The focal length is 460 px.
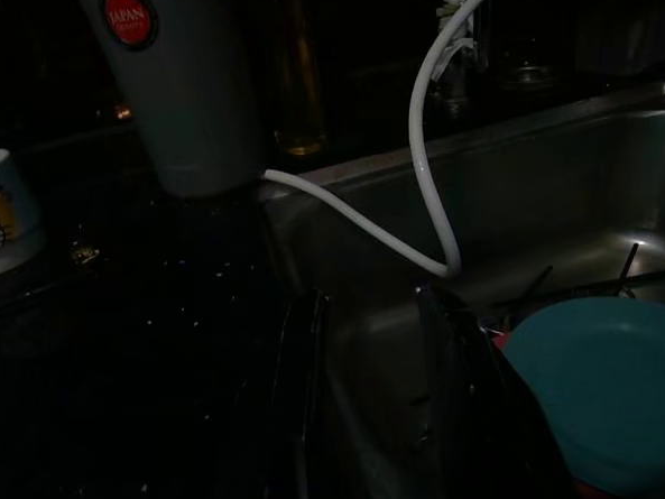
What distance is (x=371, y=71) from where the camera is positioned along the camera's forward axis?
547 mm

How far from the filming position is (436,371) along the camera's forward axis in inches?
3.67

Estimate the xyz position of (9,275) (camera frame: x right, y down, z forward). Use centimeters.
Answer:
(-25.9, 2.1, 36.7)

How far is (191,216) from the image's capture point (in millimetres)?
413

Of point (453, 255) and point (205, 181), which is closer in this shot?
point (453, 255)

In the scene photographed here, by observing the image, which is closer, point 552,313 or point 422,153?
point 422,153

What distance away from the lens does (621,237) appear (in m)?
0.591

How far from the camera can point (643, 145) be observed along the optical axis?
0.530 m

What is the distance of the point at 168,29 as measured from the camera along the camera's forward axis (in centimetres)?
35.1

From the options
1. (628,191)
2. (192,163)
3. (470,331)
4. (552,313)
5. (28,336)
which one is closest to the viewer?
(470,331)

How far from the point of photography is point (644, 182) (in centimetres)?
55.0

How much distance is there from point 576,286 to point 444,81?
307mm

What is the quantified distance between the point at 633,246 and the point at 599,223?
0.168 ft

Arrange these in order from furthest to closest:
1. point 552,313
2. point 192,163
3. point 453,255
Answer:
1. point 552,313
2. point 192,163
3. point 453,255

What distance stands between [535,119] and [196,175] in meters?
0.386

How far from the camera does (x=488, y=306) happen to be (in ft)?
1.871

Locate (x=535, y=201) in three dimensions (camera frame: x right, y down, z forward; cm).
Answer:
(25.2, -6.0, 55.5)

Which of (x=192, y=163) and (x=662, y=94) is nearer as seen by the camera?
(x=192, y=163)

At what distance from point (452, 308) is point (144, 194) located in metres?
0.449

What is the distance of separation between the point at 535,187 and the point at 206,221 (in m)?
0.388

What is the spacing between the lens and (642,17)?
51.1cm

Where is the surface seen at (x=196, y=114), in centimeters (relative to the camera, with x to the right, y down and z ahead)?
(-11.8, -11.7, 39.3)

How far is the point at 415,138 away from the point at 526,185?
0.856 feet
